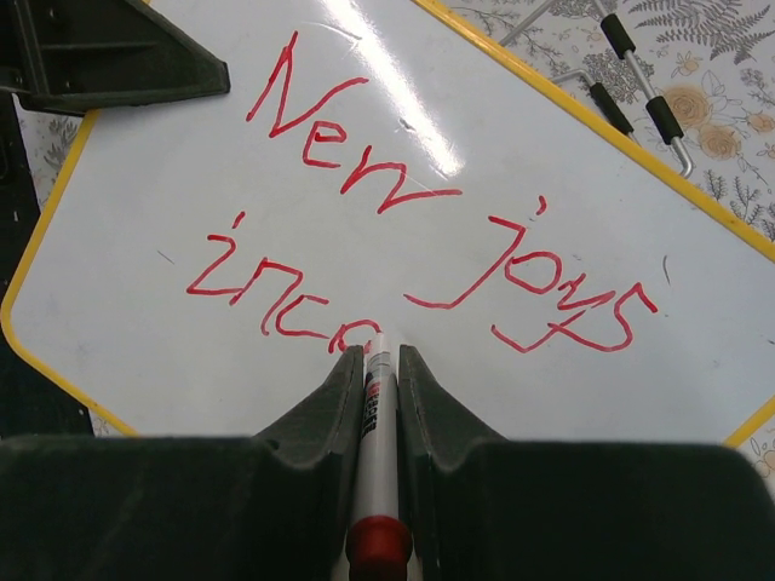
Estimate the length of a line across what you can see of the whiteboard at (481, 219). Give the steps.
Actual size ≈ 33.3 cm
Endpoints: (45, 214), (740, 223)
Apparent size = √((740 - 45)² + (223 - 214)²) = 695 px
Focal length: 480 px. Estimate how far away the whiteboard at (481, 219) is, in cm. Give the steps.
Distance from the camera = focal length × actual size / apparent size = 480 × 33.3 / 695 = 23.0 cm
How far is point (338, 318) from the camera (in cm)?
23.3
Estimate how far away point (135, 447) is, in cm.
3.4
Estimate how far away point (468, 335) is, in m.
0.224
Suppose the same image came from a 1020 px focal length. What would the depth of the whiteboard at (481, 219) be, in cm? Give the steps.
Distance from the camera = focal length × actual size / apparent size = 1020 × 33.3 / 695 = 48.9 cm
